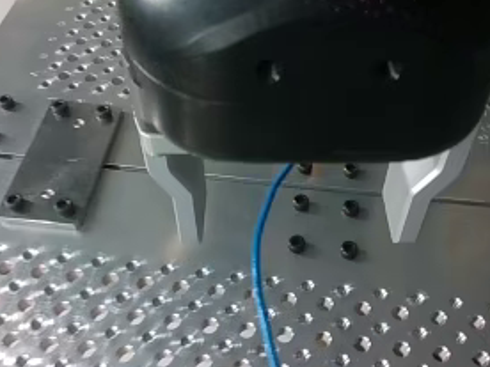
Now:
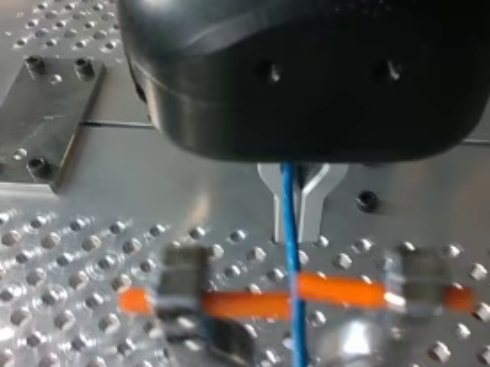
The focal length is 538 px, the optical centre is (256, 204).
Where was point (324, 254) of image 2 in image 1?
[310, 296]
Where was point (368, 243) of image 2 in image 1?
[348, 288]
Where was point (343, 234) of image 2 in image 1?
[327, 279]
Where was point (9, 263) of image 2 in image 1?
[38, 294]
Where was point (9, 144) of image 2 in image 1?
[37, 183]
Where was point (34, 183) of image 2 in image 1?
[60, 222]
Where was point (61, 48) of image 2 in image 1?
[82, 92]
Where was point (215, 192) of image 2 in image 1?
[217, 236]
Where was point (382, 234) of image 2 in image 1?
[361, 280]
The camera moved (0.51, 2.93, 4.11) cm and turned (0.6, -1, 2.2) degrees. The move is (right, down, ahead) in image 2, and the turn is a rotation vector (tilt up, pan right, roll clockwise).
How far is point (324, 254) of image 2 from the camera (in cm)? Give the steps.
Match in image 1: (310, 296)
Lens distortion: small
Corrected for the turn = (310, 296) rotated by (-0.6, 1, -2.2) degrees = (323, 300)
Parallax in y = 300 - 254 = 46 px
Pixels from centre = 300 - 204 = 96 px
Depth = (focal length × move down - pixels from centre × move ahead) / parallax = (538 × 2.93 - 96 × 4.11) / 46 = (1576.34 - 394.56) / 46 = 1181.78 / 46 = 25.7 cm
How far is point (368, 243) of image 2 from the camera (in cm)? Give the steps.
Match in image 1: (348, 288)
Lens distortion: small
Corrected for the turn = (348, 288) rotated by (-0.6, 1, -2.2) degrees = (361, 290)
Parallax in y = 290 - 243 = 47 px
Pixels from centre = 290 - 204 = 86 px
Depth = (focal length × move down - pixels from centre × move ahead) / parallax = (538 × 2.93 - 86 × 4.11) / 47 = (1576.34 - 353.46) / 47 = 1222.88 / 47 = 26.0 cm
